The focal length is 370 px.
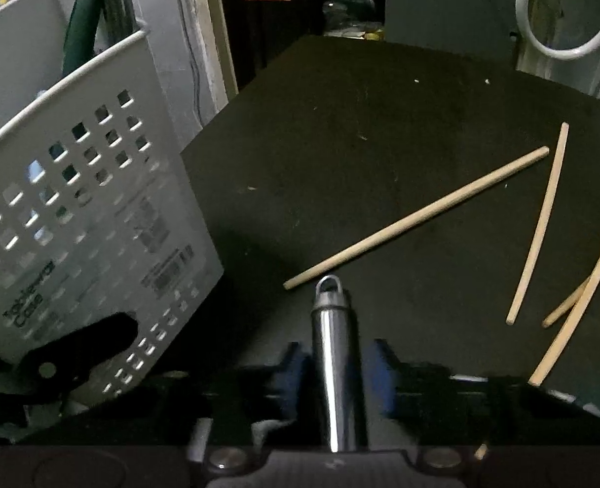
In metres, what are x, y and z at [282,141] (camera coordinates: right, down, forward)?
(-0.015, -0.081, 0.281)

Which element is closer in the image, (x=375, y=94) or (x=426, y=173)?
(x=426, y=173)

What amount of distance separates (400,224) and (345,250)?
38 millimetres

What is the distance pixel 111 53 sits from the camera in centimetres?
9.4

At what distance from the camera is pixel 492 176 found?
0.228m

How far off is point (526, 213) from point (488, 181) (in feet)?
0.114

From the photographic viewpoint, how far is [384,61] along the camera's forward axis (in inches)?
14.62

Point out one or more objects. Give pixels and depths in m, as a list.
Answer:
- shiny metal handle (334, 355): 0.142 m
- dark tabletop (381, 118): 0.292 m

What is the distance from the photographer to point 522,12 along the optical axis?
1.231 ft

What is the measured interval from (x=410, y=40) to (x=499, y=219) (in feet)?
3.084

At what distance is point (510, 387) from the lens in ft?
0.235

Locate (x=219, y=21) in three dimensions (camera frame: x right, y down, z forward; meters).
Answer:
(-0.206, -0.539, 0.759)

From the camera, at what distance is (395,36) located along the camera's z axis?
0.937 meters

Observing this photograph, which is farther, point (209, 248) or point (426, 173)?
point (426, 173)

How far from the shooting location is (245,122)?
30.8 centimetres

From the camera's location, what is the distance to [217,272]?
0.638 ft

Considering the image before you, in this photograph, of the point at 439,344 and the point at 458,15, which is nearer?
the point at 439,344

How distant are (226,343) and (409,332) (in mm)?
91
